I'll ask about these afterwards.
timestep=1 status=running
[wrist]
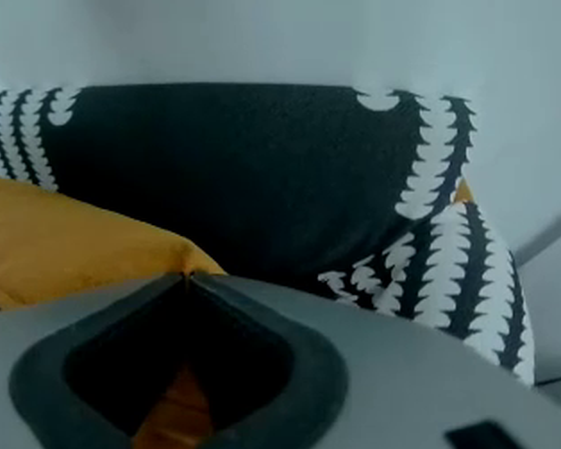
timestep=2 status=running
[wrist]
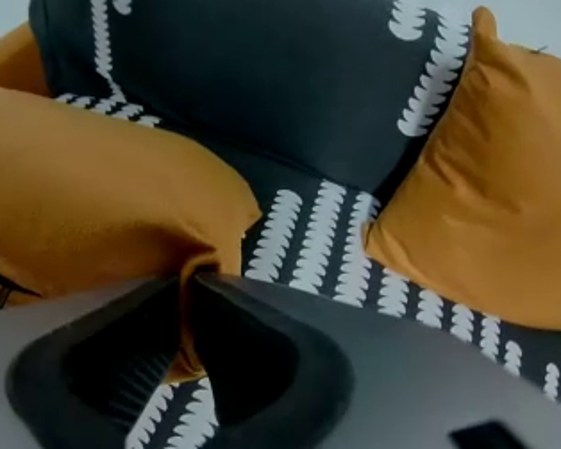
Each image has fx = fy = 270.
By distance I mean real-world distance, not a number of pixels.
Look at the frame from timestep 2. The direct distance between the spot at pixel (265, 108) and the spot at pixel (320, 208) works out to 0.186 m.
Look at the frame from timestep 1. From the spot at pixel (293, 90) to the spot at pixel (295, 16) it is 0.074 m.
